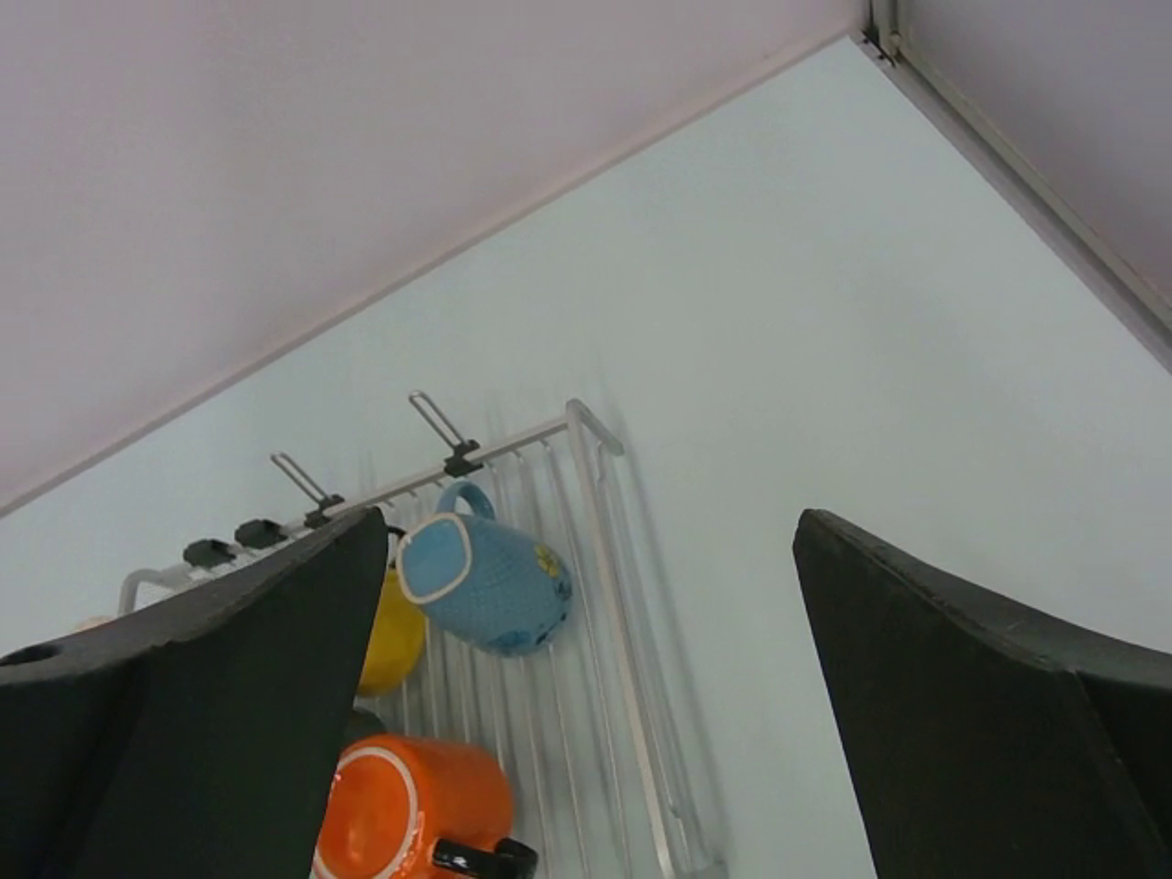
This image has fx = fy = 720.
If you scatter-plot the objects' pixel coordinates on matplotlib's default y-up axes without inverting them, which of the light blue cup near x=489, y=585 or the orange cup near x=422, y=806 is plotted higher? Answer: the orange cup
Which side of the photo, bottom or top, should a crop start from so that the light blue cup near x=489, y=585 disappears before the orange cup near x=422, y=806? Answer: top
